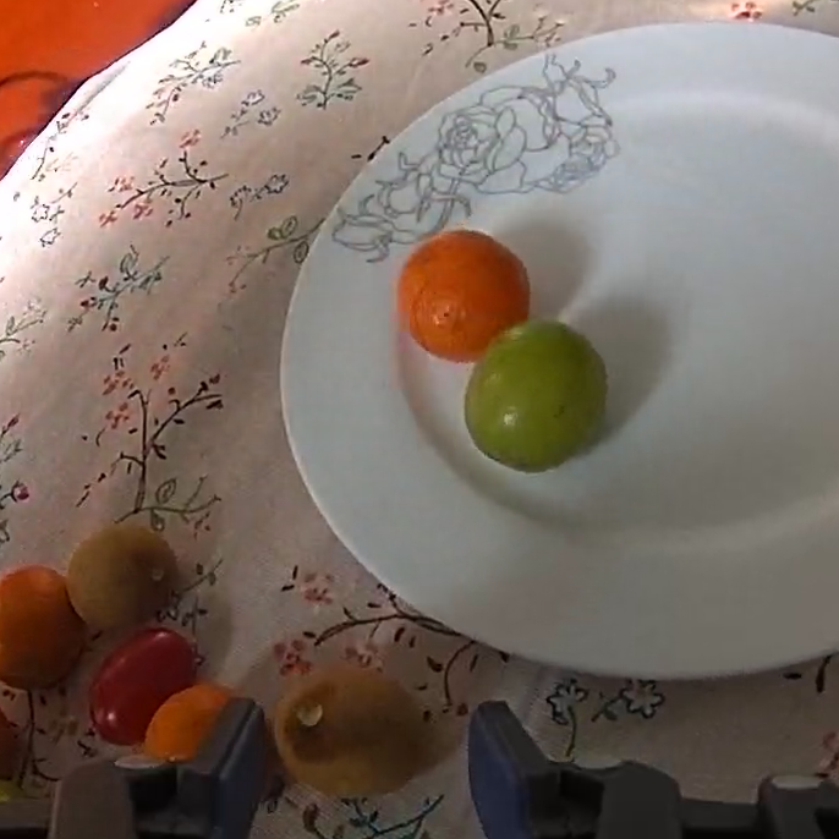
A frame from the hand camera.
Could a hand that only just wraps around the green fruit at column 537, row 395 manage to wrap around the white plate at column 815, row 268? No
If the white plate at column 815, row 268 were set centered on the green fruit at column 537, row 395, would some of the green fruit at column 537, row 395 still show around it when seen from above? No
